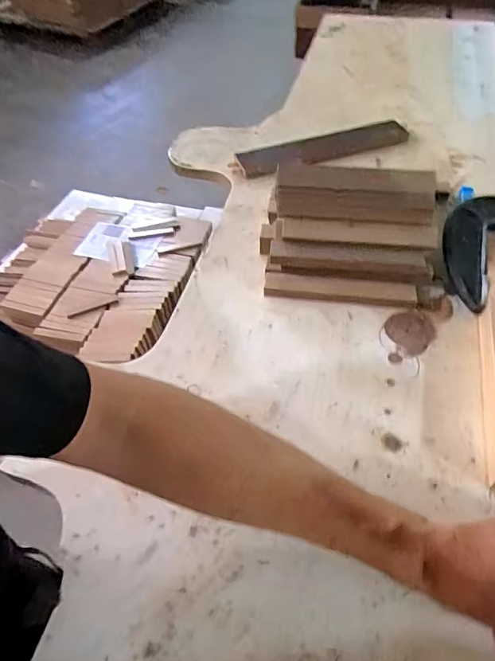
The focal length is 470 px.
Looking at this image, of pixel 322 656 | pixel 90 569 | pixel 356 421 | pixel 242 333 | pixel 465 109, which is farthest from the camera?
pixel 465 109

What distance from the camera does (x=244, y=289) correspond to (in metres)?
0.583

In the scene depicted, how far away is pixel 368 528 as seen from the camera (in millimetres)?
335

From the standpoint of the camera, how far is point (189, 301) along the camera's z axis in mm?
567

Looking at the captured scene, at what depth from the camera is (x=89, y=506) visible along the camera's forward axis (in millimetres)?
419

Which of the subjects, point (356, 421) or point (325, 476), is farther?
point (356, 421)

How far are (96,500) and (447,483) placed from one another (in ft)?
1.025

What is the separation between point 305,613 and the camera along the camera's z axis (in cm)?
35.7

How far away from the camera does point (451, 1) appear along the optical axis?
220.9 centimetres

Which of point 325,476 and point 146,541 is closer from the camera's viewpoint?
point 325,476

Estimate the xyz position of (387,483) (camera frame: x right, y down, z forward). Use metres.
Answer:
(0.125, 0.137, 0.423)

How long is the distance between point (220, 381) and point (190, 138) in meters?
0.485

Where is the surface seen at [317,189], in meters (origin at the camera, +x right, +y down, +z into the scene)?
(0.081, -0.161, 0.543)

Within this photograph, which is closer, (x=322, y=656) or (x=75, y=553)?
(x=322, y=656)

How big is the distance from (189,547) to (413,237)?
0.401 metres

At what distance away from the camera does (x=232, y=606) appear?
1.191 ft

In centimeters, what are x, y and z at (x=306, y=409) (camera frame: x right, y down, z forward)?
(6.0, 8.0, 47.7)

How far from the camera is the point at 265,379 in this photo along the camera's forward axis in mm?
503

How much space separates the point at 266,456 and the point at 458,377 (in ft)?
0.844

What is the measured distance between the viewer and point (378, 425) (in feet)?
1.512

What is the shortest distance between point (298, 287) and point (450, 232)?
18.8cm

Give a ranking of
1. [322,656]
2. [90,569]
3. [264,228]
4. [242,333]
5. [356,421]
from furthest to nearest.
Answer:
1. [264,228]
2. [242,333]
3. [356,421]
4. [90,569]
5. [322,656]

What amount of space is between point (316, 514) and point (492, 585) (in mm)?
121
